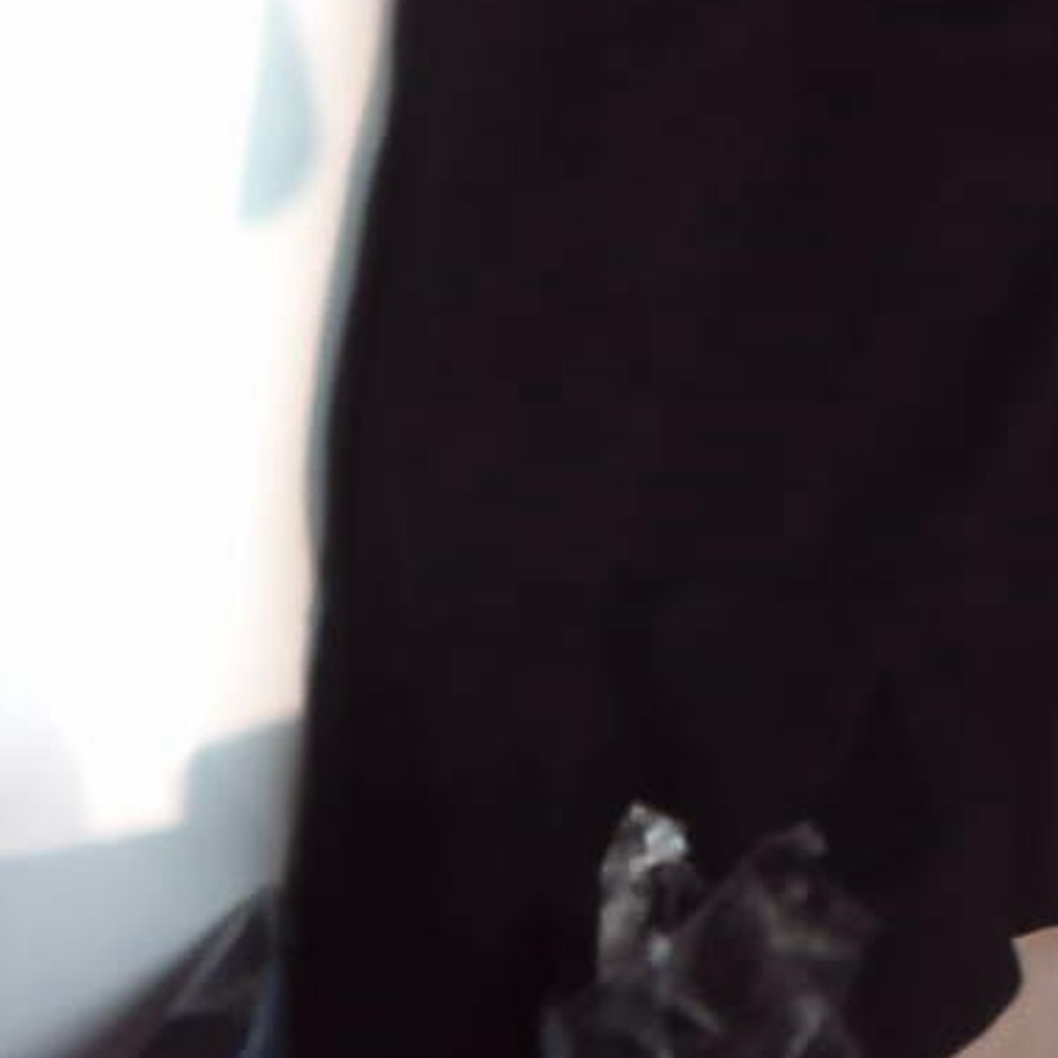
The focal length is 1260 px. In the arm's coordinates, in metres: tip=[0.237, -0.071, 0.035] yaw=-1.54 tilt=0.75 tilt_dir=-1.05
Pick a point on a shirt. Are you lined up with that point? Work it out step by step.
Shirt: at (828, 338)
Where the gripper would land if lowered straight down: (293, 856)
Error right in the image ≈ 0.072 m
Error up in the image ≈ 0.042 m
Image right, in the arm's axes = (cos(yaw), sin(yaw)) = (cos(-1.54), sin(-1.54)) = (0.031, -1.000)
Image up, in the arm's axes = (-sin(yaw), cos(yaw)) = (1.000, 0.031)
Move = error right · image right + error up · image up = 0.072 · (0.031, -1.000) + 0.042 · (1.000, 0.031) = (0.044, -0.071) m
Target = tip + move = (0.237, -0.071) + (0.044, -0.071) = (0.281, -0.142) m
Distance to move = √(0.044² + (-0.071)²) = 0.084 m
Lined up (within 0.02 m)? 0.084 ≥ 0.02, so no
